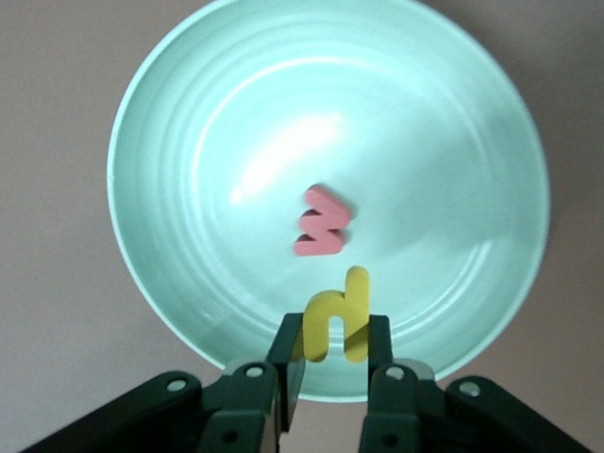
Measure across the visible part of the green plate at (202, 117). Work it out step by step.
Physical span ≈ 19.3 cm
Opposite edges: (108, 164), (548, 187)
Span in the image = √((548 - 108)² + (187 - 164)²) = 441 px
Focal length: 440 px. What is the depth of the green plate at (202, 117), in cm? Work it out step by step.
Depth = focal length × physical span / span in the image = 440 × 19.3 / 441 = 19.3 cm
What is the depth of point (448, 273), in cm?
21.7
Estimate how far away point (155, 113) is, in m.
0.199
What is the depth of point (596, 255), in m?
0.212
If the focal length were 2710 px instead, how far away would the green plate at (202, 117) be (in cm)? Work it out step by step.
Depth = focal length × physical span / span in the image = 2710 × 19.3 / 441 = 118.6 cm
